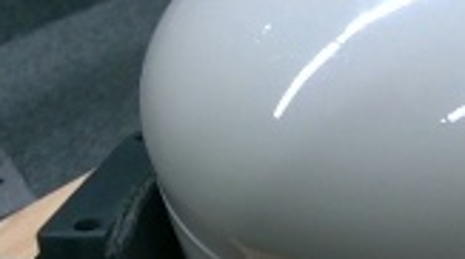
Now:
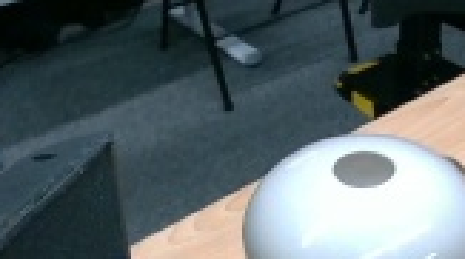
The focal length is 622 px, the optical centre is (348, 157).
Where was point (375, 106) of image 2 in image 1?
out of view
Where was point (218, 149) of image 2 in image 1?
hidden
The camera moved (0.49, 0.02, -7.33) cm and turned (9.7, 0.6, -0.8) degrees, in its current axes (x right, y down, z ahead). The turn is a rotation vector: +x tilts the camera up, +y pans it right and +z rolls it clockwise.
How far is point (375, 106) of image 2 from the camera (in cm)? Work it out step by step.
Same point in image 1: out of view, so can't triangulate
Depth by eye ~ 146.3 cm
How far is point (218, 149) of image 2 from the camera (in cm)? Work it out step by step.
Same point in image 1: hidden, so can't triangulate
Depth by eye ~ 154.6 cm
